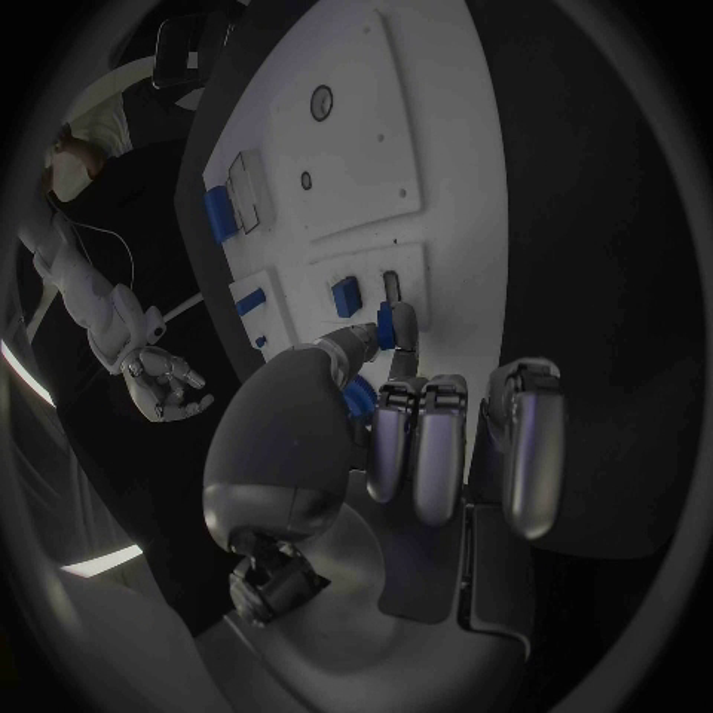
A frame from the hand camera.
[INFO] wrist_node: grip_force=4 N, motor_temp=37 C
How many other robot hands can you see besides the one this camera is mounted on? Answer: I can see one other robot hand.
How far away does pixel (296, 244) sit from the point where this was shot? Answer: 18.5 cm
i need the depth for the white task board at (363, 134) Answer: 9.7 cm
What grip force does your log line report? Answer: The log line reports a grip force of 4 N.
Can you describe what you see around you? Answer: My metallic robot hand is reaching over a white table that holds pale boards and several blue pieces. Another robot arm with a hand is off to the left, and the surroundings are mostly dark.
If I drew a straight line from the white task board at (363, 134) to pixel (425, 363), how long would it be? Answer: 14.5 cm
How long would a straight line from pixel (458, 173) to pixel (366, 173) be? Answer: 5.8 cm
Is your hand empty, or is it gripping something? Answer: My hand is gripping a small blue piece between its fingertips.
